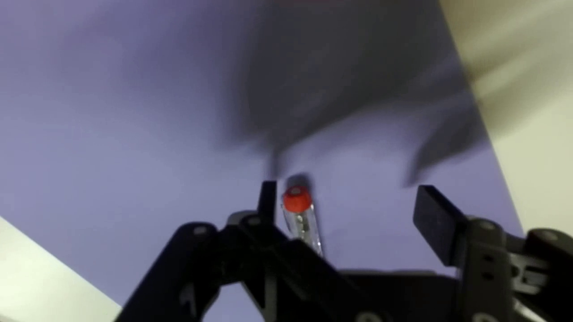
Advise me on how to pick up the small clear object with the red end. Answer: Grip it gently by its sides.
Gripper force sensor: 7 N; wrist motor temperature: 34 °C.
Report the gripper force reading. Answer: 7 N
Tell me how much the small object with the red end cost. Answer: I can't tell its price from the photo.
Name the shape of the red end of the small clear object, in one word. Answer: Round
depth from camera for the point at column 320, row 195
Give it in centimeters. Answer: I'd say 19.1 centimetres.
